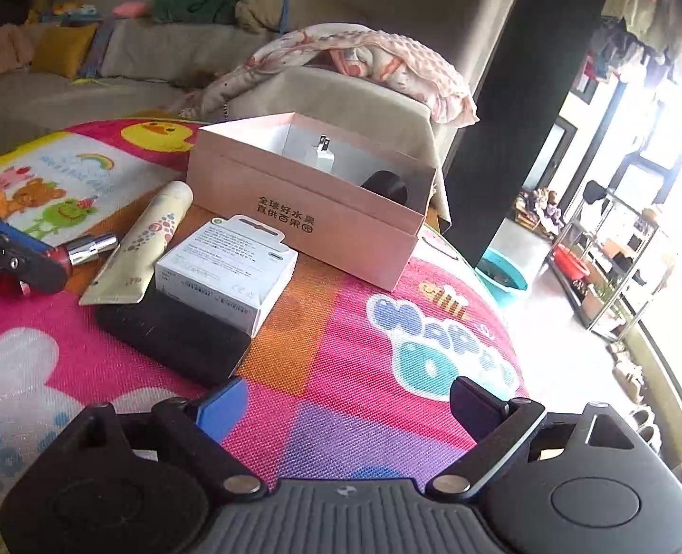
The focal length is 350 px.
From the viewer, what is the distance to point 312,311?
229 mm

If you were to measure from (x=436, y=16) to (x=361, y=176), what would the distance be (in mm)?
952

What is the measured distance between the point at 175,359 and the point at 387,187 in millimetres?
269

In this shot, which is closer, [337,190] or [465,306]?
[337,190]

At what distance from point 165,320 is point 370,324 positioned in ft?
0.432

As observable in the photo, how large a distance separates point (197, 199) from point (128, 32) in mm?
1408

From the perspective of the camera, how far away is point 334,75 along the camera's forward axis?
49.5 cm

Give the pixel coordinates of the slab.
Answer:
(175,332)

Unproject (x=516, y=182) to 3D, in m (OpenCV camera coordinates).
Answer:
(0.546, -0.301, 0.987)

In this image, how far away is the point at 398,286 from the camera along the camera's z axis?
28.6 cm

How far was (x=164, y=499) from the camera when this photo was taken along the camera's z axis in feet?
0.151

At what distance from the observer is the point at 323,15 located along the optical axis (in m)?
0.941

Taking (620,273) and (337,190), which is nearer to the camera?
(337,190)

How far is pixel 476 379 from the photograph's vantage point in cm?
22.9

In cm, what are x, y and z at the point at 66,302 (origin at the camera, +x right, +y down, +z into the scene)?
(-15.9, 1.2, 16.0)

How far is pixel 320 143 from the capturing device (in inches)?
15.20

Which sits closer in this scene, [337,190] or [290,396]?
[290,396]

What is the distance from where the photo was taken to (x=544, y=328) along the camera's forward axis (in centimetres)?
152.1
